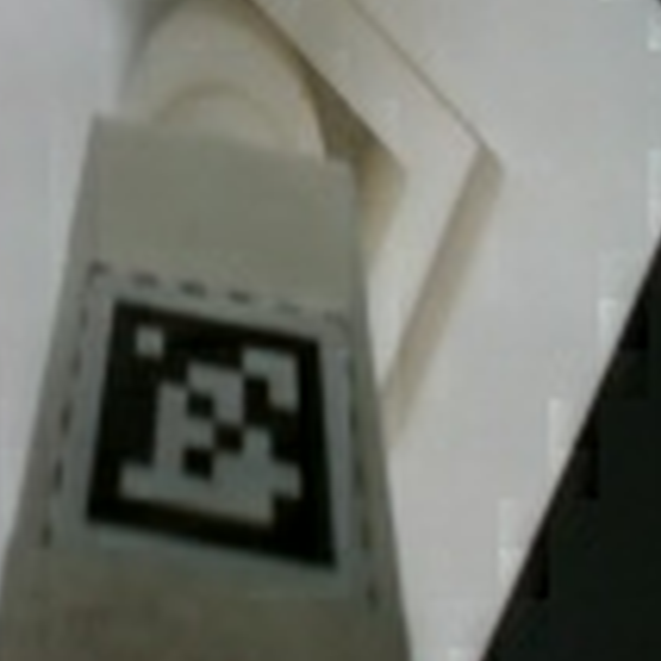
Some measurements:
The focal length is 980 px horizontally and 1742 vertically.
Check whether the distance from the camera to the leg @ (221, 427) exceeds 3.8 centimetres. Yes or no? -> Yes
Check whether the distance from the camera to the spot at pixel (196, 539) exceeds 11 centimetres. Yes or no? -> No
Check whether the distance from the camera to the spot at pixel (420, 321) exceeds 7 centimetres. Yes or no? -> Yes
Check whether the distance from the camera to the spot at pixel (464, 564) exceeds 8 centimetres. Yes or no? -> Yes
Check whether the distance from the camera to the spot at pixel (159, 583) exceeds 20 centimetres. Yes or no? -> No
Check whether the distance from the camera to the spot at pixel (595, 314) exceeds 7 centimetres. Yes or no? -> Yes
